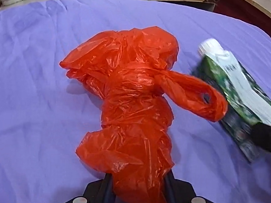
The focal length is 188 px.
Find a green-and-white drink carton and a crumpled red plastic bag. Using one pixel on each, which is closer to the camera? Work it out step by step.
Green-and-white drink carton: at (239, 90), depth ≈ 16.1 cm
Crumpled red plastic bag: at (131, 90), depth ≈ 11.8 cm
Compare the depths: 11.8 < 16.1
Answer: crumpled red plastic bag
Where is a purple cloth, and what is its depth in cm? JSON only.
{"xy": [1, 102], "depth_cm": 15.6}
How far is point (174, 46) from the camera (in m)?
0.137
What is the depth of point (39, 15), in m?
0.258
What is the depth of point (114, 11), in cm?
27.5
